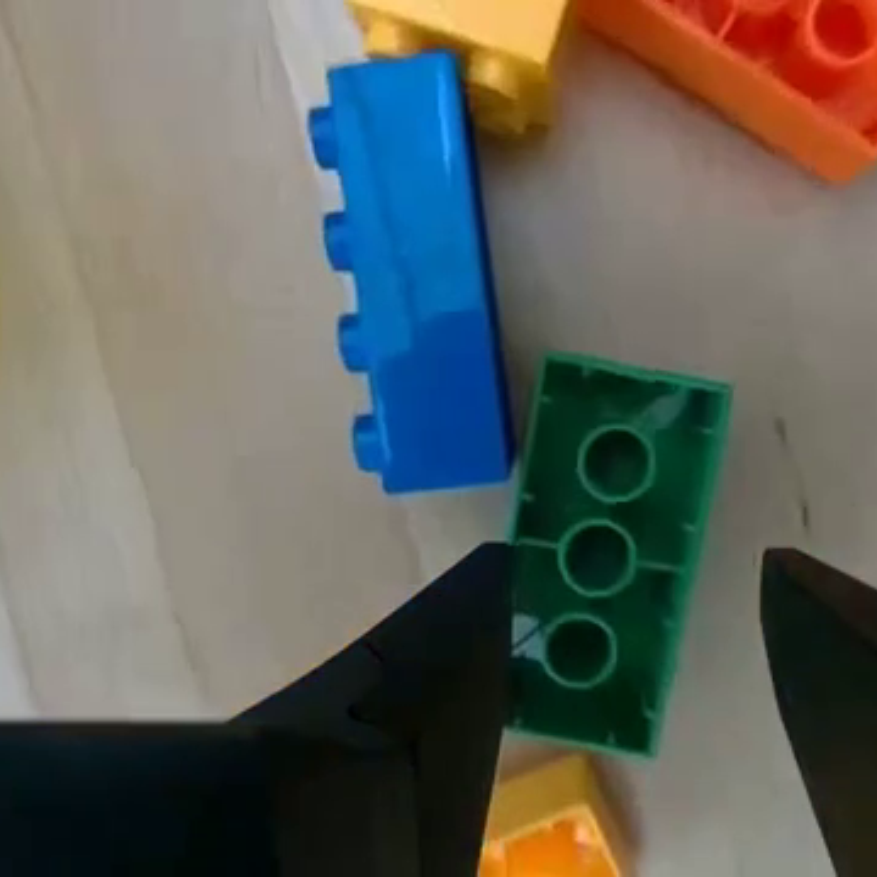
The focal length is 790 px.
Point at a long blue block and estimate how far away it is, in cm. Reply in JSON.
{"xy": [412, 274], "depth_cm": 11.8}
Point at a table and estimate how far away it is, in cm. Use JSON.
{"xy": [125, 366], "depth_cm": 15.1}
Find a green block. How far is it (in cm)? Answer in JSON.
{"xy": [605, 554], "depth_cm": 13.2}
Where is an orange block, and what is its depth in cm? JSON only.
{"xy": [795, 69], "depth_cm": 12.9}
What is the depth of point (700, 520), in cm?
13.0
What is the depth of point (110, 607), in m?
0.154
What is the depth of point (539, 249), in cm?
14.9
